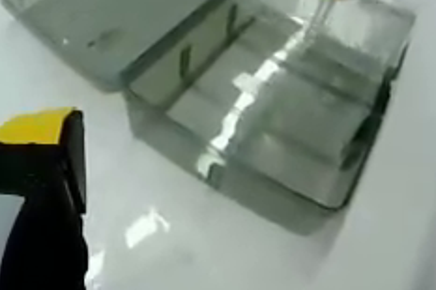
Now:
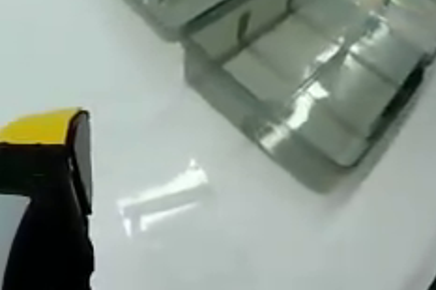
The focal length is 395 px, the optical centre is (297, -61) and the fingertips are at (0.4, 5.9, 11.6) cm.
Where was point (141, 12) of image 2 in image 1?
[71, 63]
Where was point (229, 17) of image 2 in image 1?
[169, 55]
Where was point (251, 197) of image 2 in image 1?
[226, 247]
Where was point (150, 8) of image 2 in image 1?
[80, 57]
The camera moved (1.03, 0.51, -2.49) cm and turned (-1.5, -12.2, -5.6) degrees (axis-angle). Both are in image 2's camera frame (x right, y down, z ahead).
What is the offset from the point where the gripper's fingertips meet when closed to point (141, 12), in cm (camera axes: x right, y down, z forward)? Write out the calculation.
Same point in image 1: (71, 63)
Lens distortion: too large to triangulate
Depth ≈ 21.9 cm
Right of the camera ≈ -9.3 cm
Down from the camera ≈ 4.3 cm
Offset = (right, down, depth) − fingertips = (-9.3, 4.3, 21.9) − (0.4, 5.9, 11.6) = (-9.7, -1.6, 10.3) cm
Would the fingertips close on that exact spot? no
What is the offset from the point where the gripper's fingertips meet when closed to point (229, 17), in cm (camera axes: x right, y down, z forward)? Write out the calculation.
Same point in image 1: (169, 55)
Lens distortion: too large to triangulate
Depth ≈ 23.4 cm
Right of the camera ≈ -4.1 cm
Down from the camera ≈ 4.8 cm
Offset = (right, down, depth) − fingertips = (-4.1, 4.8, 23.4) − (0.4, 5.9, 11.6) = (-4.5, -1.1, 11.8) cm
Would the fingertips close on that exact spot? no
